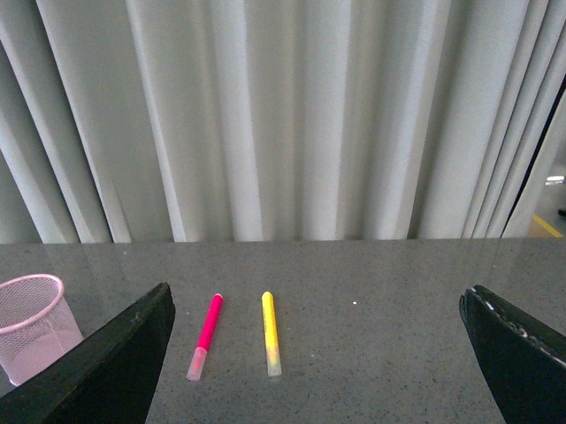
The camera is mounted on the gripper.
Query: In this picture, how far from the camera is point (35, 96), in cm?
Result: Roughly 51.1 centimeters
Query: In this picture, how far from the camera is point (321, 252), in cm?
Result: Roughly 63.2 centimeters
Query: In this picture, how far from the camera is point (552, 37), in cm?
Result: Roughly 46.8 centimeters
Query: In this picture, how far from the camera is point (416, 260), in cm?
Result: Roughly 60.4 centimeters
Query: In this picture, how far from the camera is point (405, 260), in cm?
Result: Roughly 60.5 centimeters
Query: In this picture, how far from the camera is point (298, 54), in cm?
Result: Roughly 55.8 centimeters
